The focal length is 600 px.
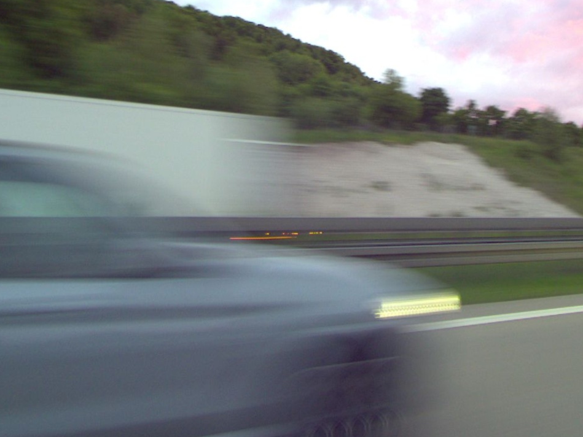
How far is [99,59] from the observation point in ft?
166

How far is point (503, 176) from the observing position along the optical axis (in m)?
58.5

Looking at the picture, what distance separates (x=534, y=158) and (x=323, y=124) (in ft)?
77.9

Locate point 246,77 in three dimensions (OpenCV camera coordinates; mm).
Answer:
(-3672, -11087, 49221)

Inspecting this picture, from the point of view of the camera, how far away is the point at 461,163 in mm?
60039

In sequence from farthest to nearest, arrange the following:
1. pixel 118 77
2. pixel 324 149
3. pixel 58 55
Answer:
pixel 58 55 → pixel 118 77 → pixel 324 149

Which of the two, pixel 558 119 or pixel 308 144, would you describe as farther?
pixel 558 119

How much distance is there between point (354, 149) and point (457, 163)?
1116 cm

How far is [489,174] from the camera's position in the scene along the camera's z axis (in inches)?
2301

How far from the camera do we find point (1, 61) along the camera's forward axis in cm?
3740

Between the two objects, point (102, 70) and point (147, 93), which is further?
point (102, 70)

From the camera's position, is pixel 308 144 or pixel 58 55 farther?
pixel 58 55

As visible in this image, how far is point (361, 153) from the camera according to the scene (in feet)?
183

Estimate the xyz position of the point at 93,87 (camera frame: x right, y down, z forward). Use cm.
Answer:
(-1347, -862, 4123)

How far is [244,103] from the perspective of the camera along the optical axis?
47.0 meters

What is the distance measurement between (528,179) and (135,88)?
126 feet

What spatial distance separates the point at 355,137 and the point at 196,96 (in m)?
19.8

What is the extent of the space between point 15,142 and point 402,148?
49.2m

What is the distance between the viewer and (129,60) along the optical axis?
52446 mm

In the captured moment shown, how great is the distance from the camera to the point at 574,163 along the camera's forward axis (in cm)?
6715

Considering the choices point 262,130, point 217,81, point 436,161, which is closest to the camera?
point 262,130

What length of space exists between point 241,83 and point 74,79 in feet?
40.9

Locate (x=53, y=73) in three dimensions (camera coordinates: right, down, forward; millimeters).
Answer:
(-17635, -10343, 44881)
